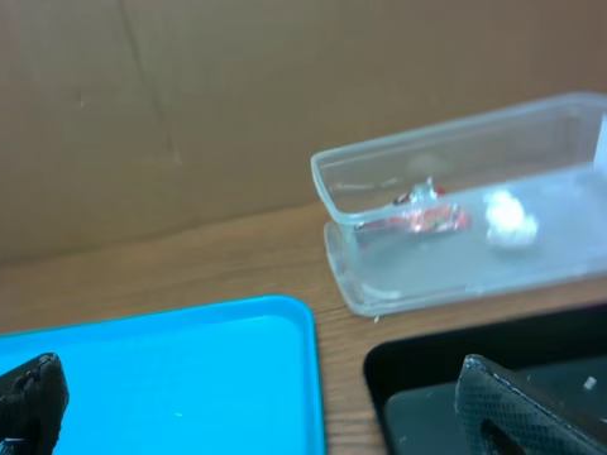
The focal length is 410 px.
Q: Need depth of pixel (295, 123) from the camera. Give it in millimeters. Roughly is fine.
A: 577 mm.
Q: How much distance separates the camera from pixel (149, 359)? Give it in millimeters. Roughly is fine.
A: 381 mm.
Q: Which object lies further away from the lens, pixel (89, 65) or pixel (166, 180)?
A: Pixel (166, 180).
